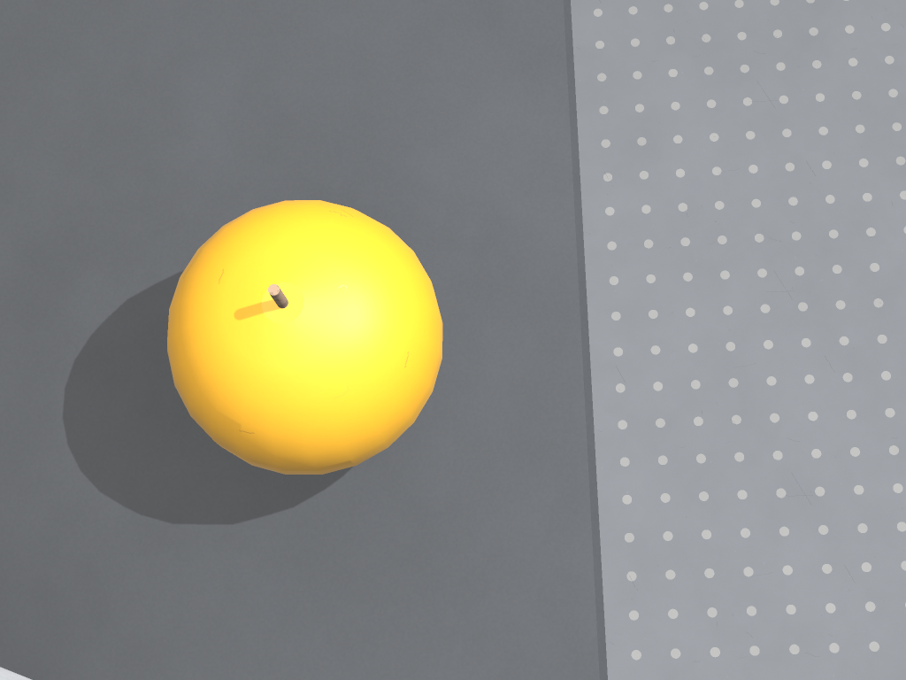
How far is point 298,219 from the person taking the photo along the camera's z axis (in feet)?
1.12

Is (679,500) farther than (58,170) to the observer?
Yes

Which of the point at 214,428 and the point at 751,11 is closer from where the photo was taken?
the point at 214,428

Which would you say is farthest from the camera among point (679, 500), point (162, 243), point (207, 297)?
point (679, 500)

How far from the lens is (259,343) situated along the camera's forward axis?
33.1 centimetres

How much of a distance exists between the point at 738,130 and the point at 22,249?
954mm

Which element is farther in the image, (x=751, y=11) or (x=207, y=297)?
(x=751, y=11)

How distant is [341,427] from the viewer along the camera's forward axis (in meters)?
0.34

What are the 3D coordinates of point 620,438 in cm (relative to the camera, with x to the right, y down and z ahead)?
(13.4, 7.9, 121.9)

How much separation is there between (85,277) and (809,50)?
3.282 ft

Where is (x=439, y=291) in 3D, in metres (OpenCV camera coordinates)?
(-0.004, -0.012, 0.392)

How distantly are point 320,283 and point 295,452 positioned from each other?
3.9cm

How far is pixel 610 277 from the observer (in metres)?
1.25

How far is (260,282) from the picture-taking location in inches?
13.14

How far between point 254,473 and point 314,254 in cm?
7.4

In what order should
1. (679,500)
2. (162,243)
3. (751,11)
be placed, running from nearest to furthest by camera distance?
1. (162,243)
2. (679,500)
3. (751,11)

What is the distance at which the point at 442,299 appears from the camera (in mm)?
391

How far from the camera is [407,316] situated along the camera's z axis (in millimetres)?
340

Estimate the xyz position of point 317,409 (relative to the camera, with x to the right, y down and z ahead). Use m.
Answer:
(-0.030, 0.015, 0.333)

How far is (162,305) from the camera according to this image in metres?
0.40

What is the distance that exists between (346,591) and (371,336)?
0.246 ft

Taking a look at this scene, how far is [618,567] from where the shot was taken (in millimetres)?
1194

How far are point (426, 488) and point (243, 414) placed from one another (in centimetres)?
6.2
